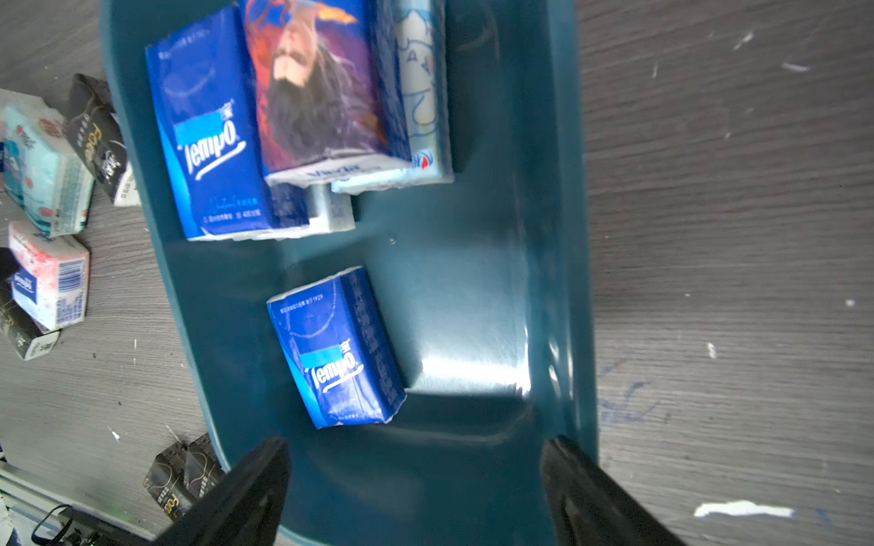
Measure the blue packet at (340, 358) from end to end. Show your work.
Physical span ≈ 7.2 cm
Edges: (314, 282), (364, 425)
Span in the image = √((364 - 314)² + (425 - 282)²) = 151 px
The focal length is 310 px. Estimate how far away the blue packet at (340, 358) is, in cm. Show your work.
Distance from the camera = focal length × physical span / span in the image = 310 × 7.2 / 151 = 14.8 cm
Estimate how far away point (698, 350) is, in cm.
12.9
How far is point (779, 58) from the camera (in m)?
0.10
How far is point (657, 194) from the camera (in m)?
0.12
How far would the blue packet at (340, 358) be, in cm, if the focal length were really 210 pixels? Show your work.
Distance from the camera = focal length × physical span / span in the image = 210 × 7.2 / 151 = 10.0 cm
